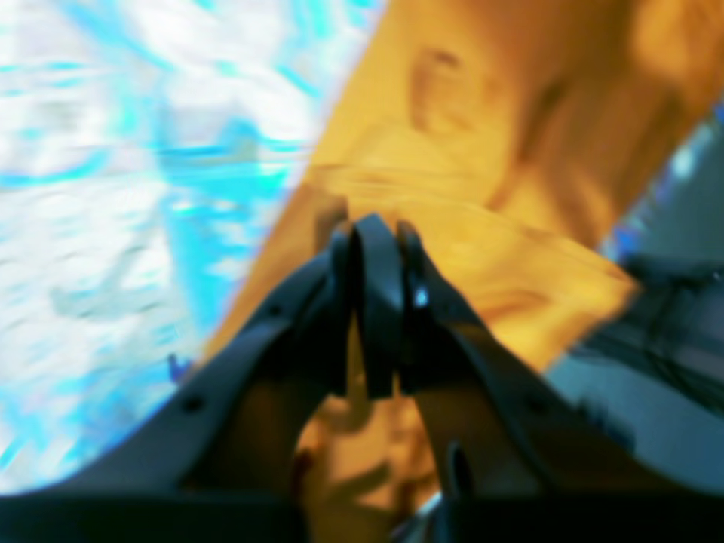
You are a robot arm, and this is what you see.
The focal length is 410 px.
Estimate how far from the lens pixel x=642, y=348 is. (in centimeters) 24.1 cm
Let me know the depth of pixel x=566, y=236. (in centimeters) 20.8 cm
Depth estimate for pixel x=13, y=177, please. (in centimeters) 18.2 cm
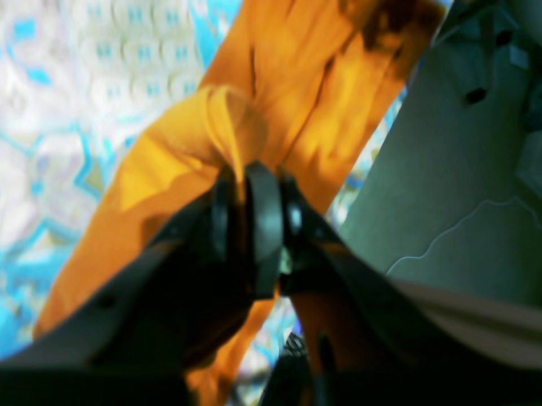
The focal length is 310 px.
Estimate how far from the lens pixel x=428, y=38 is. (in centimeters) 30.6 cm
Let me know the depth of pixel x=456, y=185. (in centimeters) 138.5 cm
Depth estimate for pixel x=358, y=225, please. (in centimeters) 120.0 cm
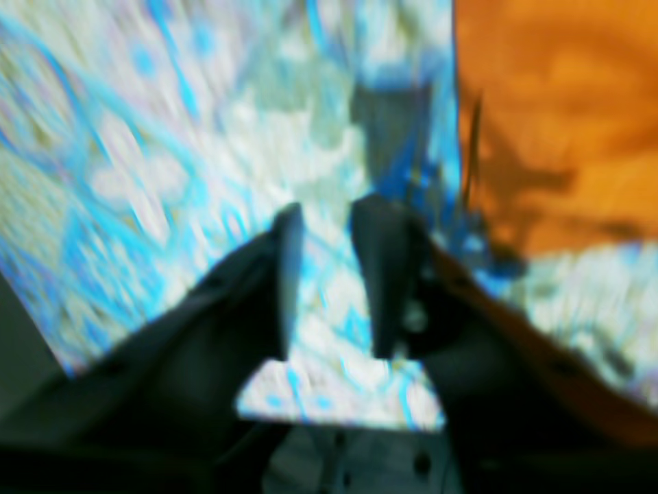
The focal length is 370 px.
Estimate how far from the lens pixel x=195, y=278 is. (in centimeters) 27.2 cm
Let me know the depth of pixel x=395, y=138. (in centimeters) 18.5 cm
Depth estimate for pixel x=385, y=191, please. (in centimeters) 19.8 cm
